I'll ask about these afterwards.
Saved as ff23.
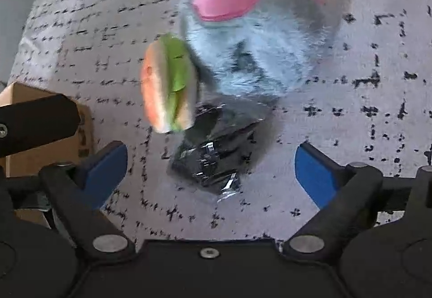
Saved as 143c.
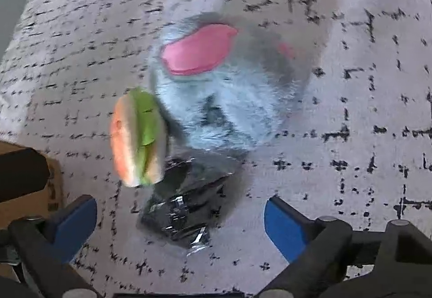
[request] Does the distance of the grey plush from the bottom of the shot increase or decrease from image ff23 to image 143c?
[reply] decrease
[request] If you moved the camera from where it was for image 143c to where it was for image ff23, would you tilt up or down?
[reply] down
